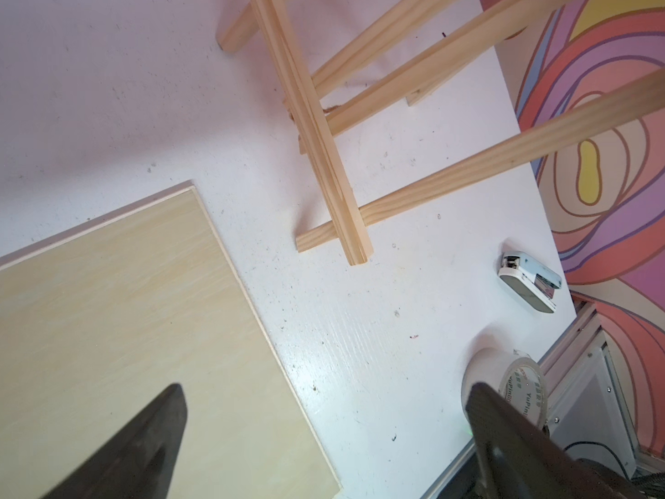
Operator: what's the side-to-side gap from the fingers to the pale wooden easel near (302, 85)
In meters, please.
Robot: left 0.016
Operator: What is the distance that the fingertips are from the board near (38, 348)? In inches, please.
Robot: 8.9
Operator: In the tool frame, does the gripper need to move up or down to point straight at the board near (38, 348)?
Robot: down
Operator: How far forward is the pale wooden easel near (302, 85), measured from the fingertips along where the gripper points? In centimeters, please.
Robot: 16.6
